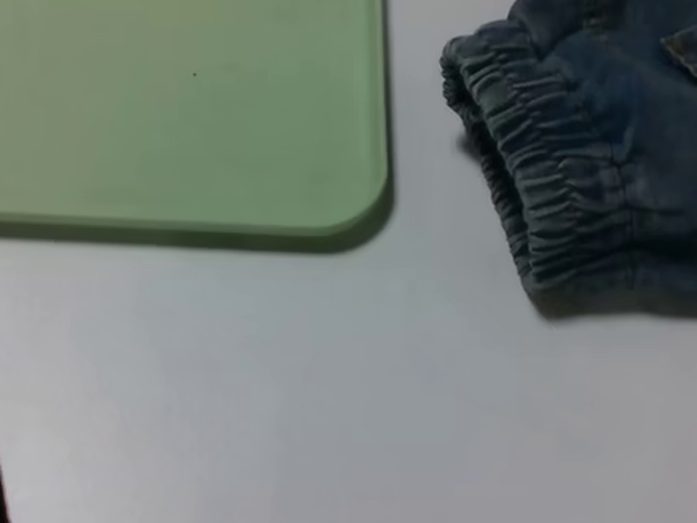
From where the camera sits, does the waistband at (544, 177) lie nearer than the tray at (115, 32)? yes
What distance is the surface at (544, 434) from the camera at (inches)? around 14.4in
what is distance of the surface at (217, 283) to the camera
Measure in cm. around 39.4cm
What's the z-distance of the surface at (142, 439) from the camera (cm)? around 35.4cm
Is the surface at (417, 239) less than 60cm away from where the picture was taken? yes
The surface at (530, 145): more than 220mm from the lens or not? yes
